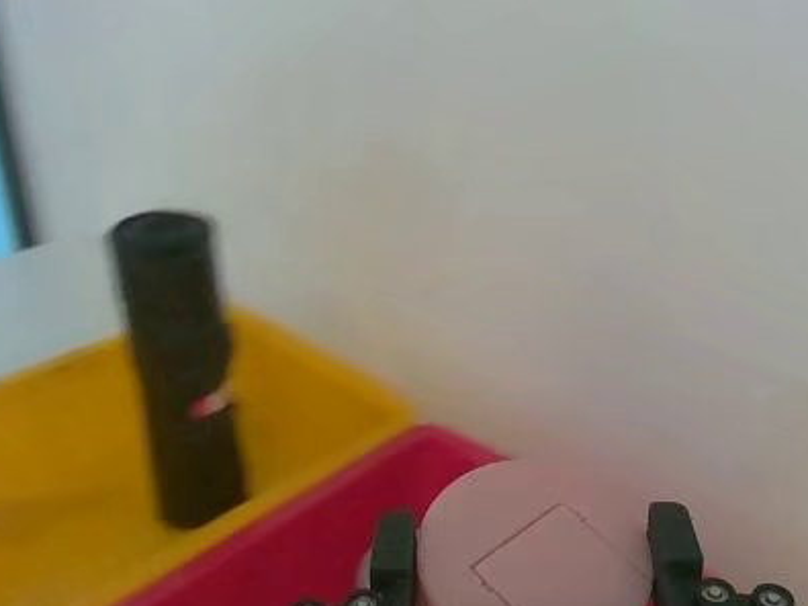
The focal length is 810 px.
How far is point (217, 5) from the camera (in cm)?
49.4
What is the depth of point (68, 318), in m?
0.57
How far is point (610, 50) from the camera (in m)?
0.34
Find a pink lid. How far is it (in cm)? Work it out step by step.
Pixel: (532, 555)
Edge pixels: (420, 583), (649, 583)
Apparent span = 649 - 420 = 229 px
Actual span ≈ 4.5 cm
Distance from the camera = focal length · actual span / apparent span = 810 · 4.5 / 229 = 15.9 cm
